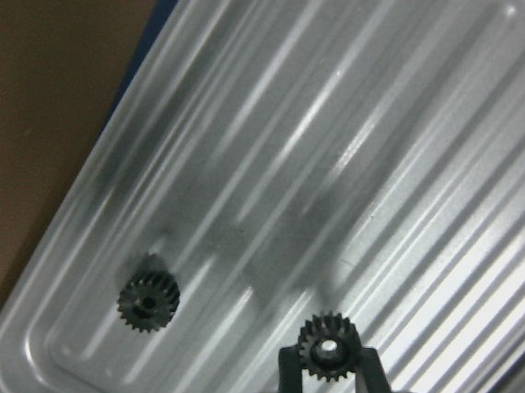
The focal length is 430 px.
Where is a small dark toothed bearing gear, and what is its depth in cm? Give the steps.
Position in the image: (328, 344)
Opposite edges: (322, 316), (337, 379)
Size in the image = √((337 − 322)² + (379 − 316)²) = 65 px
True size ≈ 2.3 cm
Distance from the camera = focal length × true size / size in the image = 430 × 2.3 / 65 = 15.2 cm
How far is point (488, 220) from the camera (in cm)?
16.8
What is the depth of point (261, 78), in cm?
15.4
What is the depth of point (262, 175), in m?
0.162
